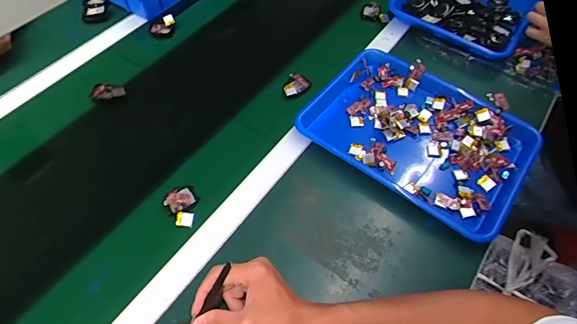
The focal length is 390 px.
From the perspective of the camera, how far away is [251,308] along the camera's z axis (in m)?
0.415

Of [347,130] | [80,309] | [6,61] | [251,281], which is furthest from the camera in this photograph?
[6,61]

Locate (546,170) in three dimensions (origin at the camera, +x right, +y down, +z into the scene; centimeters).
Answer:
(55.6, 1.9, 84.8)

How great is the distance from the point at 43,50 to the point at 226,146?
1.298 feet

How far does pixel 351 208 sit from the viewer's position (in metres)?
0.565

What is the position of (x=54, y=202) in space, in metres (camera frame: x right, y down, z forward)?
(-0.467, 0.081, 0.785)

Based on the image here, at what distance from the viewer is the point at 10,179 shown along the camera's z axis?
740 millimetres

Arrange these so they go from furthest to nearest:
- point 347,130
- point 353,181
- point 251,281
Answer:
point 347,130, point 353,181, point 251,281

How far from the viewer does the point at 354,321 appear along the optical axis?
423 millimetres

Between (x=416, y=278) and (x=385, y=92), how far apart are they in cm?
32.1

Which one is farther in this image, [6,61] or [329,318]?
[6,61]

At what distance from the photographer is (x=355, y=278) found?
0.509 m

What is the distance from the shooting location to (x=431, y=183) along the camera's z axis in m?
0.583

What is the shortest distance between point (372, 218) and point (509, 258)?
45.5 centimetres

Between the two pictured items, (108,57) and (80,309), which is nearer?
(80,309)

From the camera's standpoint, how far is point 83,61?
2.414 ft

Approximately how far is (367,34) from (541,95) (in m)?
0.347

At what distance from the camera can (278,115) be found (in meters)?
0.670

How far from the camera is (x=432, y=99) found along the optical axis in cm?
67.0

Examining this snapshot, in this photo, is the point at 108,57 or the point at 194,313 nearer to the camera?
the point at 194,313

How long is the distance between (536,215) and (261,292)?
0.715 m

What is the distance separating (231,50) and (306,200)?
810mm

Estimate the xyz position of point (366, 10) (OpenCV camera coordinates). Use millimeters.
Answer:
(165, -321, 836)
